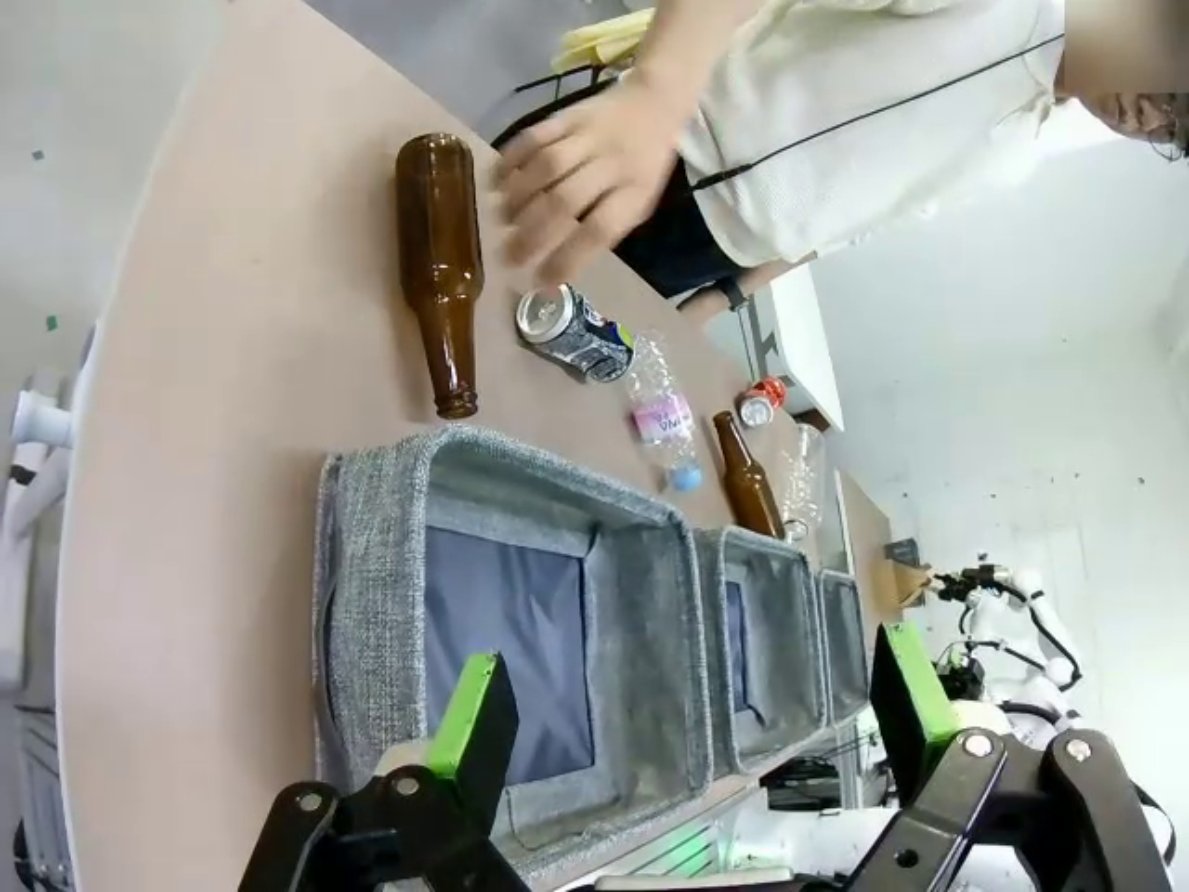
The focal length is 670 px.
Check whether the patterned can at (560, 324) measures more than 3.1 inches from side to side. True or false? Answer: false
